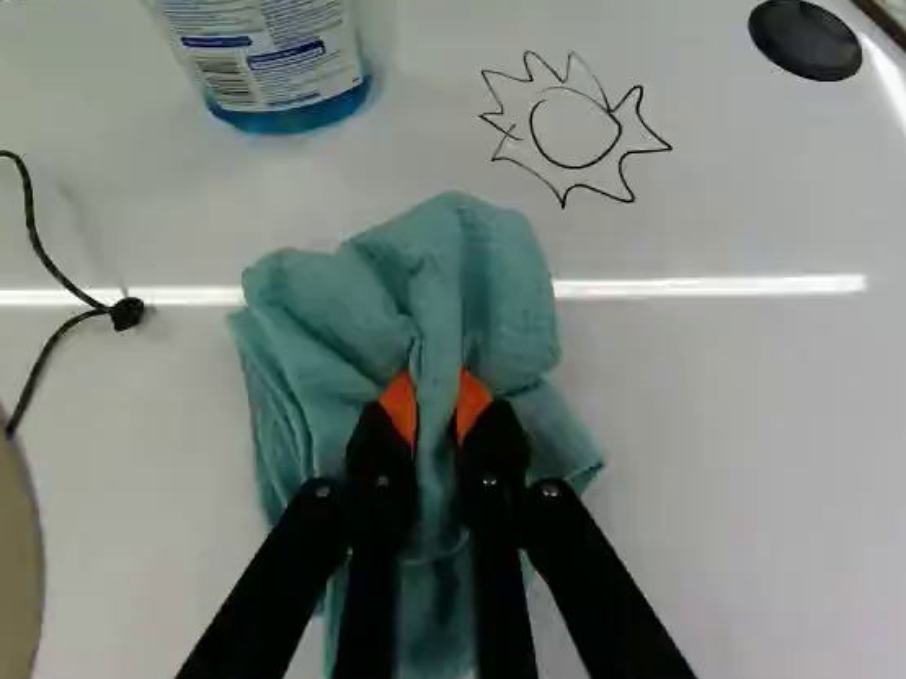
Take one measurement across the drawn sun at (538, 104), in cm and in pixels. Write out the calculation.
True size ≈ 12.1 cm
Endpoints: (487, 69), (626, 163)
Apparent size = √((626 - 487)² + (163 - 69)²) = 168 px
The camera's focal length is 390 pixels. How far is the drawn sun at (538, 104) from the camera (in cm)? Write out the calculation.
Depth = focal length · true size / apparent size = 390 · 12.1 / 168 = 28.1 cm
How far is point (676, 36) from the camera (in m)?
0.29
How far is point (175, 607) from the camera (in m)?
0.18
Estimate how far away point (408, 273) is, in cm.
16.0
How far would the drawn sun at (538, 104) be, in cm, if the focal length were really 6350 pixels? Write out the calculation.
Depth = focal length · true size / apparent size = 6350 · 12.1 / 168 = 457.4 cm
